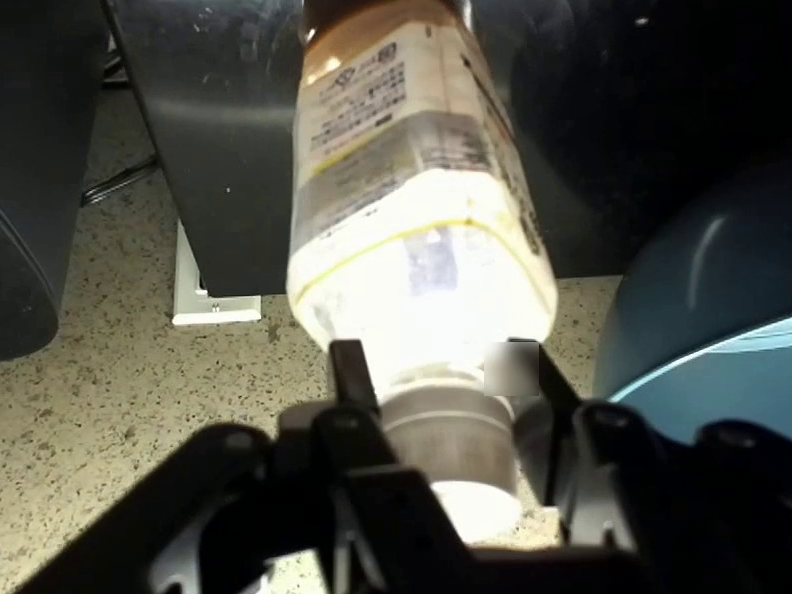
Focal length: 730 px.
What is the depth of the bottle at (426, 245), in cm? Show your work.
Actual span: about 6.6 cm
Edge pixels: (286, 286), (535, 215)
Span in pixels = sqrt((535 - 286)^2 + (286 - 215)^2) = 259 px
Depth = focal length * actual span / span in pixels = 730 * 6.6 / 259 = 18.6 cm
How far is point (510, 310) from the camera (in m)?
0.17
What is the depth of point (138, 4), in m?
0.30
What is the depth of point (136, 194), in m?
0.62
